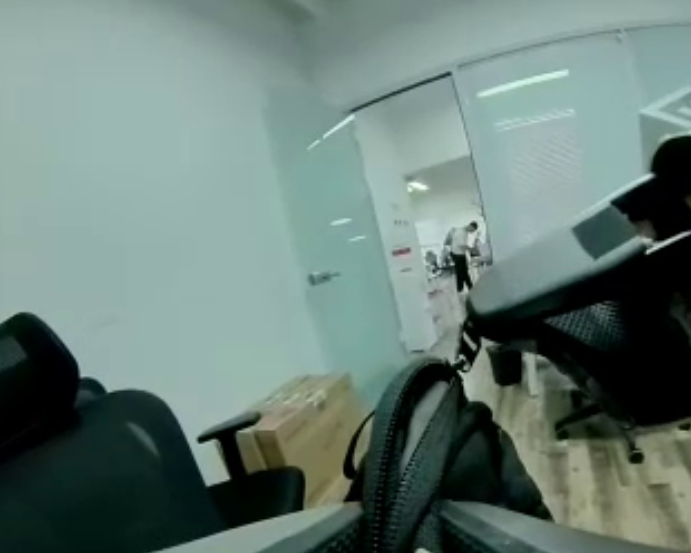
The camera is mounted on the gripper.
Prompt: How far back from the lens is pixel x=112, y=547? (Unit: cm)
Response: Roughly 27.4 cm.

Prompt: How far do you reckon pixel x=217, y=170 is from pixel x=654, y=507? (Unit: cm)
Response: Around 279.4 cm.

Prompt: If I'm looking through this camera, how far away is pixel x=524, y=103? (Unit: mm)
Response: 2371 mm, roughly.

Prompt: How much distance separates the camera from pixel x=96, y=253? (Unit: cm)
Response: About 133.3 cm.

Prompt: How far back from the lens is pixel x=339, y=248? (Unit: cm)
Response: Roughly 276.2 cm.

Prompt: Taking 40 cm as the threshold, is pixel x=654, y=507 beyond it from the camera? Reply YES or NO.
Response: YES.

